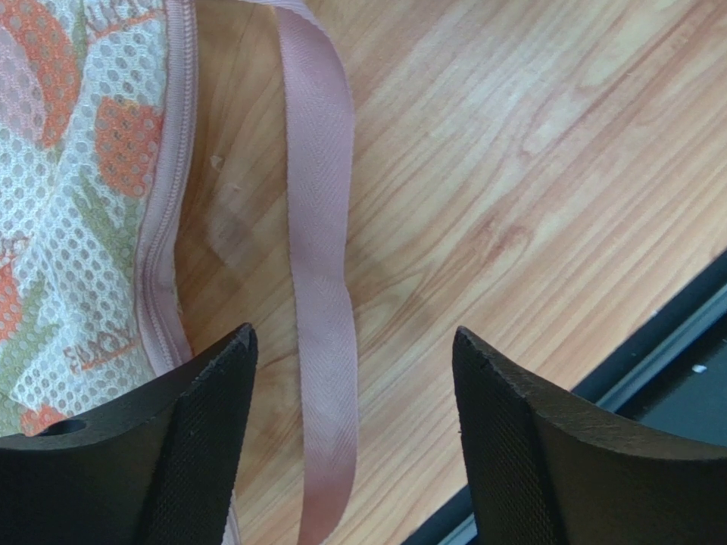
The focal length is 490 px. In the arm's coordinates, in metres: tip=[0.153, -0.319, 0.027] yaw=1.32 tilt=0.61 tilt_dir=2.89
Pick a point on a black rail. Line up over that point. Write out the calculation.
Black rail: pixel (672, 331)
Going straight down, the gripper lands at: (353, 317)
Error right in the image ~ 0.113 m
Error up in the image ~ -0.005 m
Image right, in the arm's axes = (cos(yaw), sin(yaw)) = (cos(1.32), sin(1.32)) = (0.248, 0.969)
Image up, in the arm's axes = (-sin(yaw), cos(yaw)) = (-0.969, 0.248)
Move = error right * image right + error up * image up = 0.113 * (0.248, 0.969) + (-0.005) * (-0.969, 0.248) = (0.033, 0.108) m
Goal = tip + move = (0.153, -0.319) + (0.033, 0.108) = (0.186, -0.211) m
Length of the move = sqrt(0.033**2 + 0.108**2) = 0.113 m
Lined up to begin with (within 0.02 m)? 0.113 >= 0.02, so no
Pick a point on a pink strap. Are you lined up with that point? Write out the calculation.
Pink strap: pixel (323, 227)
Going straight down, the gripper lands at: (353, 317)
Error right in the image ~ -0.010 m
Error up in the image ~ 0.031 m
Image right, in the arm's axes = (cos(yaw), sin(yaw)) = (cos(1.32), sin(1.32)) = (0.248, 0.969)
Image up, in the arm's axes = (-sin(yaw), cos(yaw)) = (-0.969, 0.248)
Move = error right * image right + error up * image up = -0.010 * (0.248, 0.969) + 0.031 * (-0.969, 0.248) = (-0.033, -0.002) m
Goal = tip + move = (0.153, -0.319) + (-0.033, -0.002) = (0.120, -0.321) m
Length of the move = sqrt((-0.033)**2 + (-0.002)**2) = 0.033 m
Lined up (within 0.02 m)? 0.033 >= 0.02, so no
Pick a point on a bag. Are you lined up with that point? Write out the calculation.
Bag: pixel (1, 204)
Going straight down, the gripper lands at: (353, 317)
Error right in the image ~ -0.082 m
Error up in the image ~ 0.044 m
Image right, in the arm's axes = (cos(yaw), sin(yaw)) = (cos(1.32), sin(1.32)) = (0.248, 0.969)
Image up, in the arm's axes = (-sin(yaw), cos(yaw)) = (-0.969, 0.248)
Move = error right * image right + error up * image up = -0.082 * (0.248, 0.969) + 0.044 * (-0.969, 0.248) = (-0.063, -0.069) m
Goal = tip + move = (0.153, -0.319) + (-0.063, -0.069) = (0.090, -0.388) m
Length of the move = sqrt((-0.063)**2 + (-0.069)**2) = 0.093 m
Lined up (within 0.02 m)? 0.093 >= 0.02, so no
